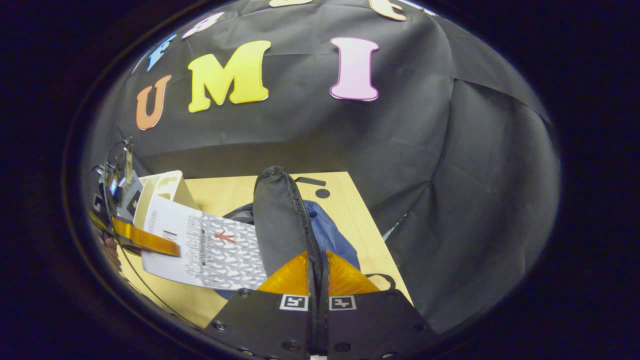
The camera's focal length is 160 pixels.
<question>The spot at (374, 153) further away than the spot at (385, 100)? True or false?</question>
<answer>True</answer>
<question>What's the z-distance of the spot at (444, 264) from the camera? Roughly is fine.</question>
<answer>About 588mm</answer>
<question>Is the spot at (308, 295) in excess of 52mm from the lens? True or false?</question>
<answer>True</answer>
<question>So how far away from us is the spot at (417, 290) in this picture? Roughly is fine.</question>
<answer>About 743mm</answer>
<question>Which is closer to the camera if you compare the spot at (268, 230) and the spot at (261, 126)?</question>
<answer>The spot at (268, 230)</answer>
